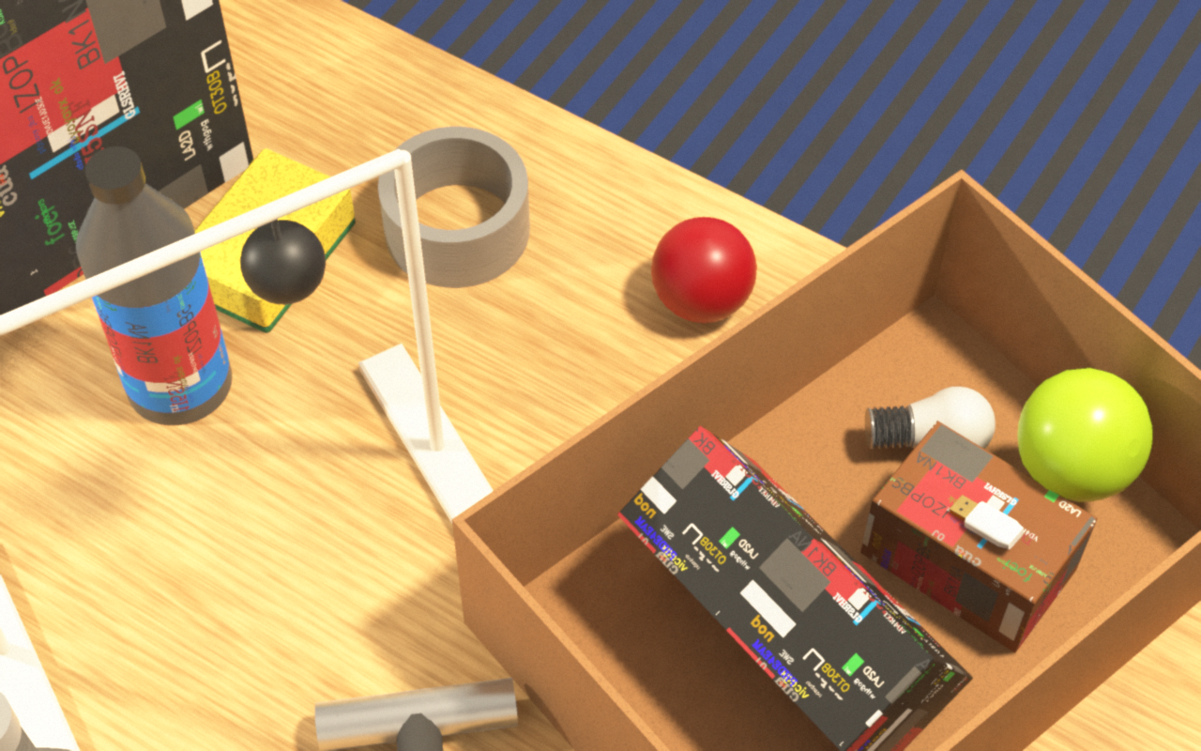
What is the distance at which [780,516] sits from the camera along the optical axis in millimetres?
1069

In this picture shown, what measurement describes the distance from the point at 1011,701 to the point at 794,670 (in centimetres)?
11.2

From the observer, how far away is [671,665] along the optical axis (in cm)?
114.6

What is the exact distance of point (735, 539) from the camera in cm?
107.5

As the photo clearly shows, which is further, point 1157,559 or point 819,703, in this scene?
point 1157,559

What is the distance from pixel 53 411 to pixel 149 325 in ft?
0.438

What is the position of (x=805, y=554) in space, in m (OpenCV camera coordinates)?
(0.108, 0.094, 1.059)

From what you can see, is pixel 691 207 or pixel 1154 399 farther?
pixel 691 207

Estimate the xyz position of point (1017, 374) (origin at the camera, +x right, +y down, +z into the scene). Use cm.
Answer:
(26.1, -0.1, 125.9)

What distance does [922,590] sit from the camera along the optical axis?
1169 millimetres

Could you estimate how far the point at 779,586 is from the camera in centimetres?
106.0

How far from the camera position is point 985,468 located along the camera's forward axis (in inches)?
45.14

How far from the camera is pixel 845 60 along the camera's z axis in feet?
7.968

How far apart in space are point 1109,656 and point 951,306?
274mm

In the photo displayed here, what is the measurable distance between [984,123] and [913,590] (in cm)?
130.1

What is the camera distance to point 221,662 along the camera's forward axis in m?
1.150

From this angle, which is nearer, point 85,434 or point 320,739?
point 320,739
